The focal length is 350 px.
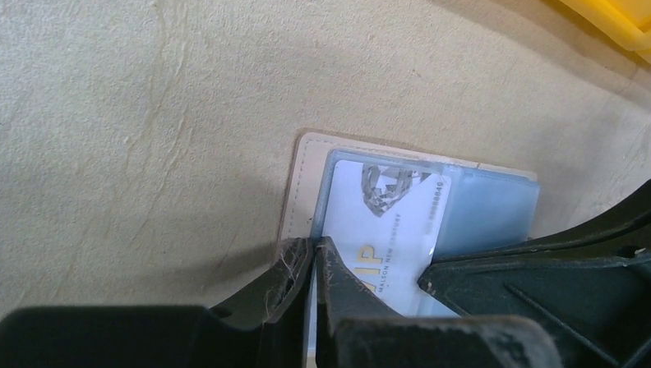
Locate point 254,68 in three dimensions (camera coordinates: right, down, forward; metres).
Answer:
(-0.025, -0.041, 0.125)

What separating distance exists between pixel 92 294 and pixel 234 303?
76mm

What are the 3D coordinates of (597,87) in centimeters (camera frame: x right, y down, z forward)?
(17.2, -6.1, 21.7)

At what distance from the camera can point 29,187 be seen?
106mm

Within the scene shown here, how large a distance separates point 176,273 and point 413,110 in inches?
4.74

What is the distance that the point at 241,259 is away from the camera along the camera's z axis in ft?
0.470

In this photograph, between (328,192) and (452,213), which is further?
(452,213)

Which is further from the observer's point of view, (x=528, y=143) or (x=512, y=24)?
(x=528, y=143)

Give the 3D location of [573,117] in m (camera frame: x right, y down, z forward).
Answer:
(0.154, -0.041, 0.214)

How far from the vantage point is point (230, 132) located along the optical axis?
0.127 metres

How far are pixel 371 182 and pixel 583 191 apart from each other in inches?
7.27

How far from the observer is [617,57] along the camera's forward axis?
217 millimetres

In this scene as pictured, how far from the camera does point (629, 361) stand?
13.2cm

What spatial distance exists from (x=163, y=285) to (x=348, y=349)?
12.2cm

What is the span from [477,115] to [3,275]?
0.655 ft

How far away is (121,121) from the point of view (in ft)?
0.366

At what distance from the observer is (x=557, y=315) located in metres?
0.146

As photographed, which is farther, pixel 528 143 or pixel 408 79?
pixel 528 143

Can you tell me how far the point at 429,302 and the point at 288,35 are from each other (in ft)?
0.466

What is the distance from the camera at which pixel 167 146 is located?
12.0 centimetres

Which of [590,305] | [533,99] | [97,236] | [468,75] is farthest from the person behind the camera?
[533,99]

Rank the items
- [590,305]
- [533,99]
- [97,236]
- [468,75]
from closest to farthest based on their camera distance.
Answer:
[97,236] < [590,305] < [468,75] < [533,99]

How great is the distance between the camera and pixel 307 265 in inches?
4.39
